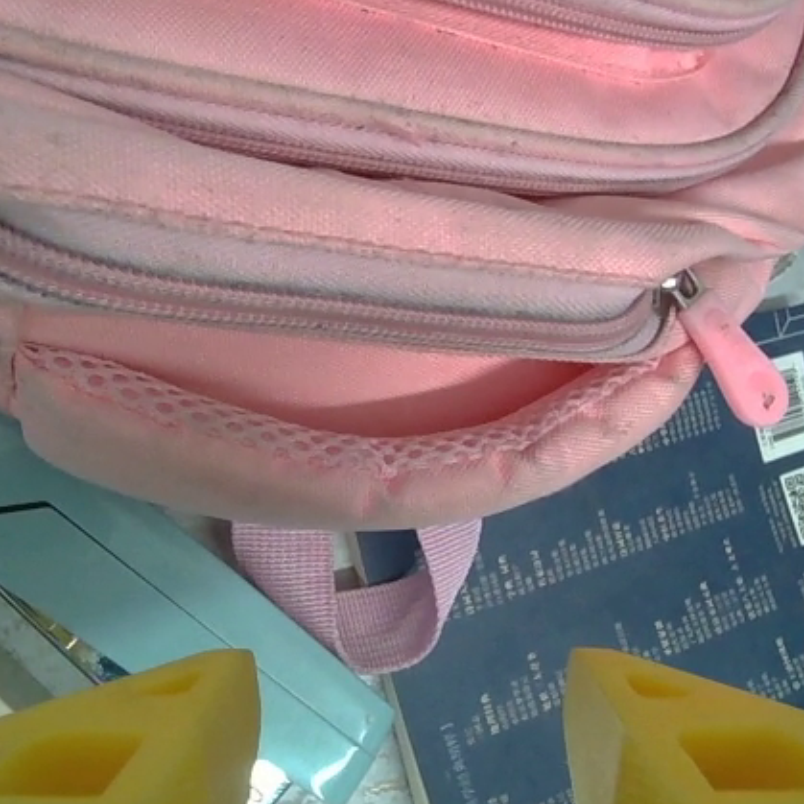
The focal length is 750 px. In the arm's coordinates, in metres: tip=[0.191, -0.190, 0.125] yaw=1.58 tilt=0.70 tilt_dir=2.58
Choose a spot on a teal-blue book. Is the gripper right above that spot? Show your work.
Teal-blue book: pixel (162, 618)
Going straight down, the gripper lands at: (257, 604)
Error right in the picture ≈ -0.020 m
Error up in the picture ≈ -0.003 m
Picture right, in the arm's axes = (cos(yaw), sin(yaw)) = (cos(1.58), sin(1.58)) = (-0.009, 1.000)
Picture up, in the arm's axes = (-sin(yaw), cos(yaw)) = (-1.000, -0.009)
Move = error right × picture right + error up × picture up = -0.020 × (-0.009, 1.000) + (-0.003) × (-1.000, -0.009) = (0.003, -0.020) m
Goal = tip + move = (0.191, -0.190) + (0.003, -0.020) = (0.194, -0.210) m
Distance to move = √(0.003² + (-0.020)²) = 0.02022 m
Lined up (within 0.02 m)? 0.02022 ≥ 0.02, so no
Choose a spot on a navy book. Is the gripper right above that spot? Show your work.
Navy book: pixel (680, 618)
Going straight down, the gripper lands at: (257, 604)
Error right in the picture ≈ 0.141 m
Error up in the picture ≈ -0.016 m
Picture right, in the arm's axes = (cos(yaw), sin(yaw)) = (cos(1.58), sin(1.58)) = (-0.009, 1.000)
Picture up, in the arm's axes = (-sin(yaw), cos(yaw)) = (-1.000, -0.009)
Move = error right × picture right + error up × picture up = 0.141 × (-0.009, 1.000) + (-0.016) × (-1.000, -0.009) = (0.015, 0.141) m
Goal = tip + move = (0.191, -0.190) + (0.015, 0.141) = (0.206, -0.049) m
Distance to move = √(0.015² + 0.141²) = 0.142 m
Lined up (within 0.02 m)? 0.142 ≥ 0.02, so no
